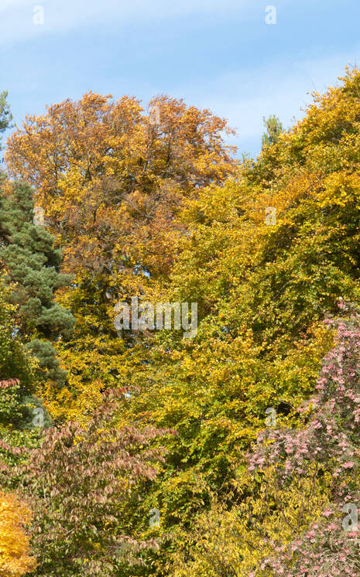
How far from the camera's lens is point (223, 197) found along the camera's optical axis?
2996 centimetres

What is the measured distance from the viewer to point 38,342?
28.3 m

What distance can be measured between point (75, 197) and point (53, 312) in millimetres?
5961

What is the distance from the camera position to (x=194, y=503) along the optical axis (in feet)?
75.2

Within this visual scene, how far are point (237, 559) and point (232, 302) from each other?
444 inches

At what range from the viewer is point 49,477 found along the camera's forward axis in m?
16.7

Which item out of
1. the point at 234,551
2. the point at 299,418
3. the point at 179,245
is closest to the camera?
the point at 234,551

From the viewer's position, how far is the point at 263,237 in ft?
87.6

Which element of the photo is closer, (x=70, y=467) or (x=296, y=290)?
(x=70, y=467)

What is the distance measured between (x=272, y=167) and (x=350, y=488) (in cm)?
1961

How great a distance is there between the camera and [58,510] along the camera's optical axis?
1640 cm

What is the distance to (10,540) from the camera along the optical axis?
12.6 meters

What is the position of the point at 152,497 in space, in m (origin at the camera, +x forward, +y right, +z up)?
(23.33, -0.73, -5.67)

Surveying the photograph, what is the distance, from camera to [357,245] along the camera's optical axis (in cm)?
2612

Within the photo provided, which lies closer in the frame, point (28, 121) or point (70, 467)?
point (70, 467)

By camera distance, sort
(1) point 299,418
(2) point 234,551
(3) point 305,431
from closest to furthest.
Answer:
(3) point 305,431
(2) point 234,551
(1) point 299,418

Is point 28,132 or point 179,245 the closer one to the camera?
point 179,245

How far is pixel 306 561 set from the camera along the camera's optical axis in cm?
1236

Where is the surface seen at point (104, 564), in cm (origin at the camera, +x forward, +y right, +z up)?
(1643, -145, -530)

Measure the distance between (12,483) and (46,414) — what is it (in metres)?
8.67

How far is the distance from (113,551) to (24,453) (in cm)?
348

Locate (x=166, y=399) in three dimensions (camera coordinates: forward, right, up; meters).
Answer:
(25.14, -0.38, -3.22)

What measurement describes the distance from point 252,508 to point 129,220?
1733cm
